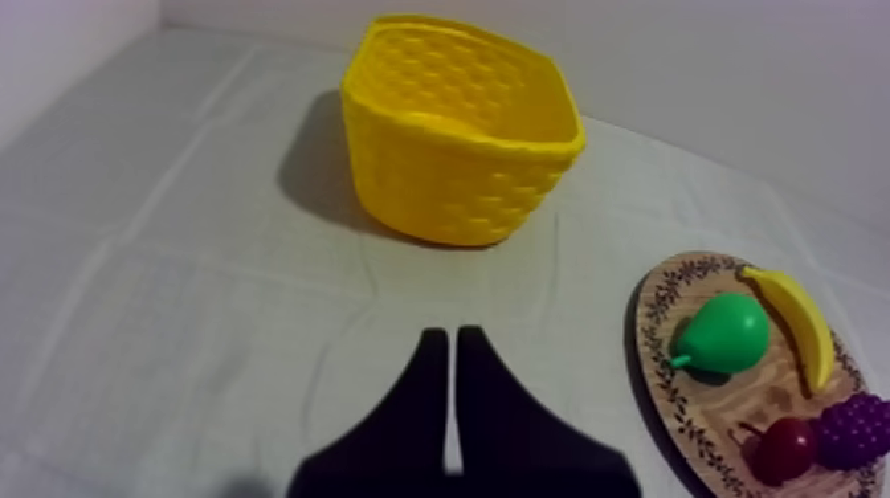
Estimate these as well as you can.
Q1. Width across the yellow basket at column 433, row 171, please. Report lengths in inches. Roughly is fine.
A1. approximately 7 in

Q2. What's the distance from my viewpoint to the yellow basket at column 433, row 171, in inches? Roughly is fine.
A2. approximately 14 in

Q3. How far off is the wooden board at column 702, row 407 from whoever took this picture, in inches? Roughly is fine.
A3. approximately 14 in

